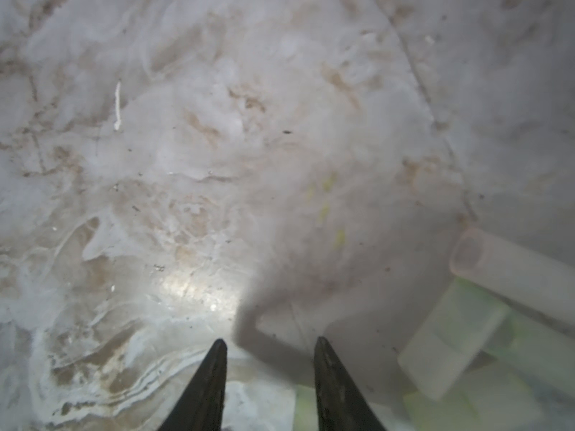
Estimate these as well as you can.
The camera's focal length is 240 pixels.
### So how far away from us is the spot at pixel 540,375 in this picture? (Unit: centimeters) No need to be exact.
8 centimetres.

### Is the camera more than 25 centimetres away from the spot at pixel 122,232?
No.

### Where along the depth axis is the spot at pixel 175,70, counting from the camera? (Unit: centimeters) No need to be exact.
9 centimetres.

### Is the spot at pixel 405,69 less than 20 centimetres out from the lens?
Yes.

